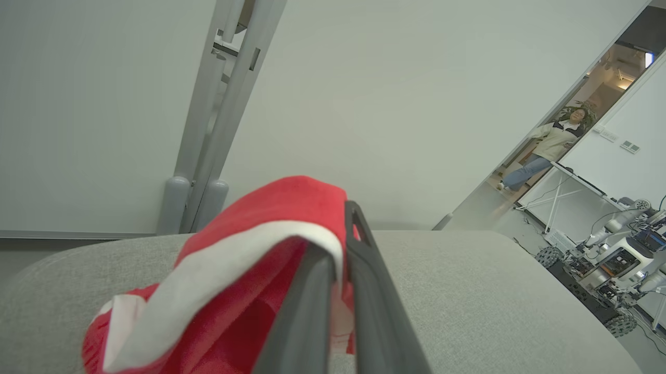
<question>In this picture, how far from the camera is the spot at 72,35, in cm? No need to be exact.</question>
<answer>29</answer>
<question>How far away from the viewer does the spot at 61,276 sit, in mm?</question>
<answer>179</answer>
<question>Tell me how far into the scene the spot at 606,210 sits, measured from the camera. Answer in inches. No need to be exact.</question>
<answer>96</answer>
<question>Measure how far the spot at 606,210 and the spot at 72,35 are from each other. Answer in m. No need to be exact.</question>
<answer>3.77</answer>
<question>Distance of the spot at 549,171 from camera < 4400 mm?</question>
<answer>Yes</answer>
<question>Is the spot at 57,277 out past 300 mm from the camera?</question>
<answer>No</answer>
